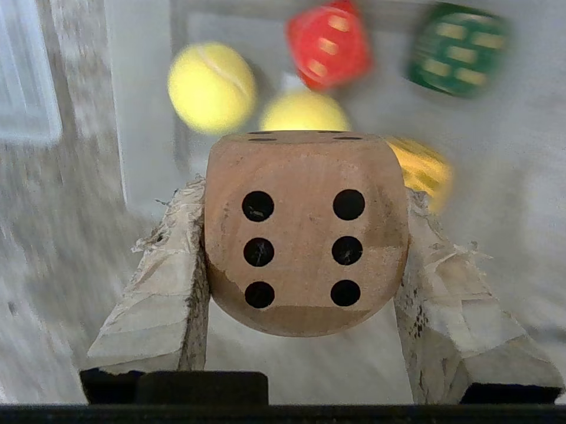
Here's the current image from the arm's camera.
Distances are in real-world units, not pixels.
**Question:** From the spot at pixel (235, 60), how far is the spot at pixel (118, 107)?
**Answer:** 14.8 centimeters

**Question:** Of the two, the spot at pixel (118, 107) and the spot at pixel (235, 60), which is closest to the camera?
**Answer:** the spot at pixel (235, 60)

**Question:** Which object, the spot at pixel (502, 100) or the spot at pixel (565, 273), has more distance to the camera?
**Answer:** the spot at pixel (565, 273)

